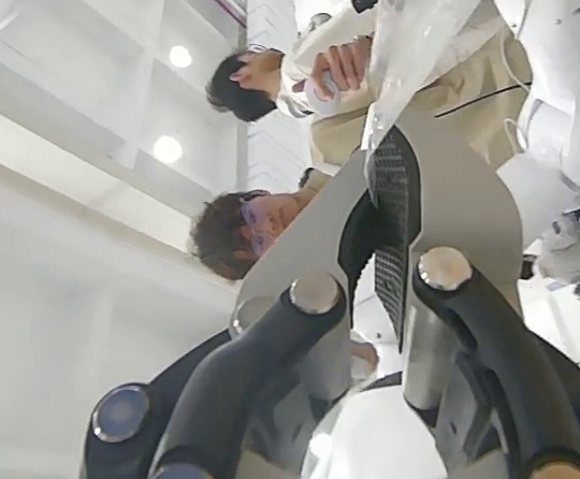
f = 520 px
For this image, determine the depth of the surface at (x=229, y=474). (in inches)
3.1 in
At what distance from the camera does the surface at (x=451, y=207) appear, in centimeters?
10.1 cm
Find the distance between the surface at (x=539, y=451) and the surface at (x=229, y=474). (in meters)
0.041 m
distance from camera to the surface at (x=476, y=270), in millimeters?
93 mm
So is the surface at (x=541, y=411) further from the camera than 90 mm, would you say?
No
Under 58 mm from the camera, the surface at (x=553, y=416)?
No
